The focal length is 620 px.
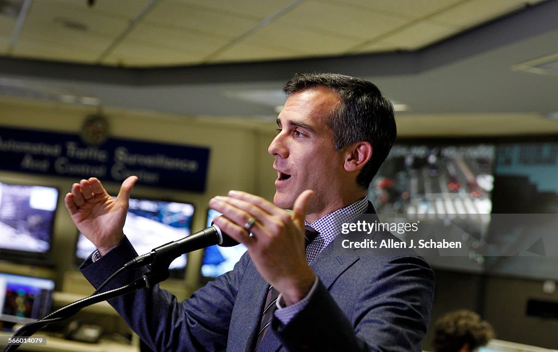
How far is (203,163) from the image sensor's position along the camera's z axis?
6.52 m

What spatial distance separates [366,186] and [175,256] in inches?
18.9

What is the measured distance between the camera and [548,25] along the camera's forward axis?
8.84 feet

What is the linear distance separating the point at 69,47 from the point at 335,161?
3.62m

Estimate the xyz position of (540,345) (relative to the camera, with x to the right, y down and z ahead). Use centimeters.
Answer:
(225, 145, 531)

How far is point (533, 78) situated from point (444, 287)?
2950mm

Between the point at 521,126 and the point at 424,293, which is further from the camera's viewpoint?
the point at 521,126

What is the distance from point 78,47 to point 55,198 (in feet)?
6.49

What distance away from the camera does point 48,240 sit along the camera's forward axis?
5.81 meters

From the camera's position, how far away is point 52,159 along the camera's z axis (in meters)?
6.23

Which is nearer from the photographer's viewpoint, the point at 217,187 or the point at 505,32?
the point at 505,32

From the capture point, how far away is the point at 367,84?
1.39 meters

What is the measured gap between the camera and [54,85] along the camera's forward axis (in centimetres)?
507

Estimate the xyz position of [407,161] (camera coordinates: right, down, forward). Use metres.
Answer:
(1.30, -0.15, 6.22)

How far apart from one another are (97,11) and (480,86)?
231 centimetres

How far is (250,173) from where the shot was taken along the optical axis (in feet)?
22.5

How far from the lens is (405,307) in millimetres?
1028

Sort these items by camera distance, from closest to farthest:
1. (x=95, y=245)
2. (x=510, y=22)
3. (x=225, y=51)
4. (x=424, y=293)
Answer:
(x=424, y=293), (x=95, y=245), (x=510, y=22), (x=225, y=51)

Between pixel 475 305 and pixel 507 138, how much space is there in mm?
1598

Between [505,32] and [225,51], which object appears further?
[225,51]

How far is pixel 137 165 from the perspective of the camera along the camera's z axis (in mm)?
6363

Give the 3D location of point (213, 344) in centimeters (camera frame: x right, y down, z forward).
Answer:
(-15, 39, 142)

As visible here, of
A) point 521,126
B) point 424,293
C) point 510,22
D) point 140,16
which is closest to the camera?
point 424,293
